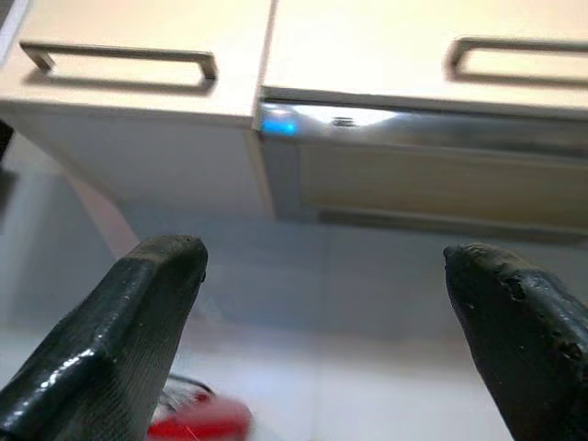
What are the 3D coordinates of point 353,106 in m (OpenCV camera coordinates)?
(0.061, -0.109, 0.371)

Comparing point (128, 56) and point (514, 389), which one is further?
point (128, 56)

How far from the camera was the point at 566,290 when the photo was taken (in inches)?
2.69

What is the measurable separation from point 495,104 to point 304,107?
0.588ft

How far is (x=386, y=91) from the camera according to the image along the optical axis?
1.158ft

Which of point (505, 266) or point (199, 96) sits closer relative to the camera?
point (505, 266)

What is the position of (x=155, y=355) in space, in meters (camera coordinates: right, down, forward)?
(-0.027, 0.027, 0.072)

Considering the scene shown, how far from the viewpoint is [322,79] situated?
1.200 feet

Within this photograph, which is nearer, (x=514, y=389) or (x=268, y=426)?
(x=514, y=389)

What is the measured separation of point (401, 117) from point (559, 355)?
331 millimetres

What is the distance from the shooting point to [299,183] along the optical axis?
20.01 inches

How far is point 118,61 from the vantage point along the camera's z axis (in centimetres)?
38.6

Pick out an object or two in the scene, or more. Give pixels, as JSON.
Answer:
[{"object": "wall cabinets", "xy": [137, 38]}]

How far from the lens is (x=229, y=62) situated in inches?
14.89

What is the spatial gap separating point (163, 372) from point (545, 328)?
7.3 cm

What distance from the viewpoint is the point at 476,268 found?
0.085 m

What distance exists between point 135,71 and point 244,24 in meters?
0.125

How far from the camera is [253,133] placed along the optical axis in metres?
0.391
